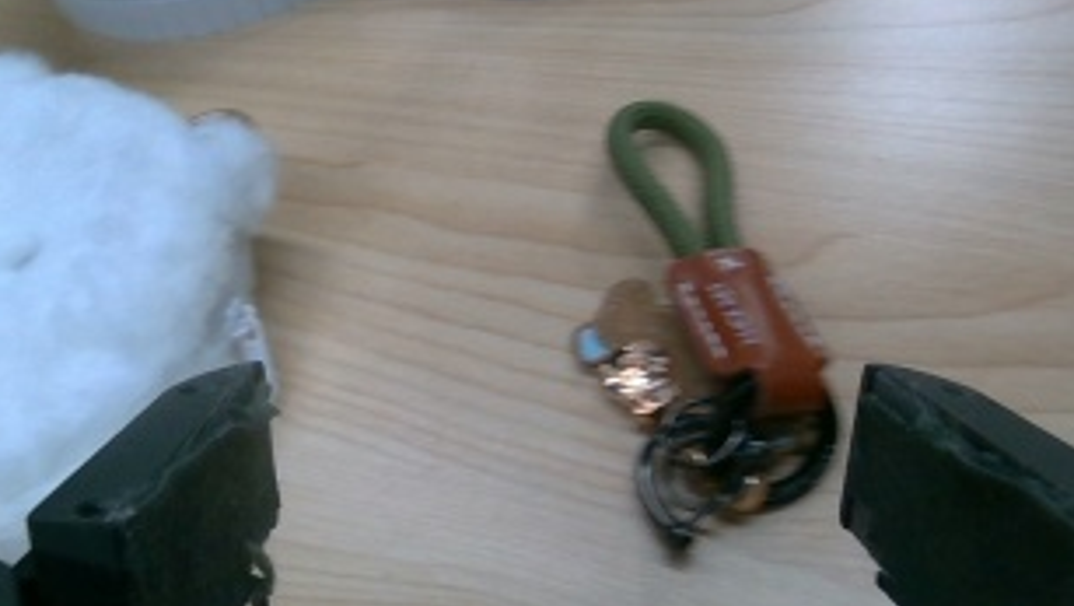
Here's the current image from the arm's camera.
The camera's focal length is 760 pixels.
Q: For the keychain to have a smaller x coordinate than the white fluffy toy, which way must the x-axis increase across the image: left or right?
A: left
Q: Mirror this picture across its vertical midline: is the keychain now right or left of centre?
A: left
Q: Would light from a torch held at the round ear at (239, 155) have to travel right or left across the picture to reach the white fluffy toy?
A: left
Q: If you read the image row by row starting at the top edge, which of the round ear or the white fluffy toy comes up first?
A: the round ear
